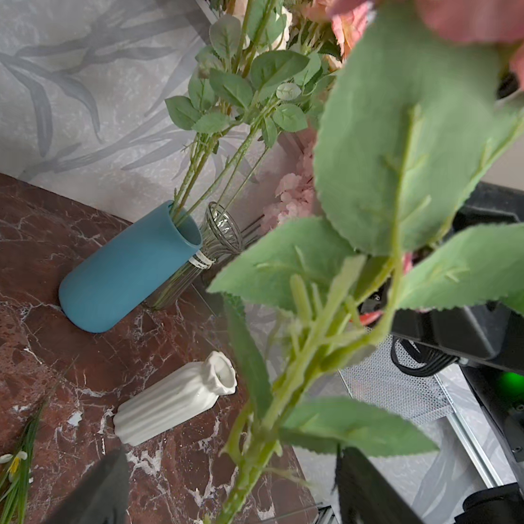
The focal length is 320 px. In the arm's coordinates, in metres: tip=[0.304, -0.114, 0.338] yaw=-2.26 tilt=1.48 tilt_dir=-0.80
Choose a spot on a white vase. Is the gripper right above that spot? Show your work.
White vase: at (188, 390)
Going straight down, the gripper lands at: (233, 464)
Error right in the image ≈ 0.138 m (measured parallel to the ground, though from here the point appears left of the landing spot)
Error up in the image ≈ 0.199 m
Image right, in the arm's axes = (cos(yaw), sin(yaw)) = (cos(-2.26), sin(-2.26)) = (-0.636, -0.772)
Image up, in the arm's axes = (-sin(yaw), cos(yaw)) = (0.772, -0.636)
Move = error right × image right + error up × image up = 0.138 × (-0.636, -0.772) + 0.199 × (0.772, -0.636) = (0.066, -0.233) m
New position = tip + move = (0.304, -0.114) + (0.066, -0.233) = (0.370, -0.347) m
Distance to move = √(0.066² + (-0.233)²) = 0.242 m
Lined up (within 0.02 m)? 0.242 ≥ 0.02, so no
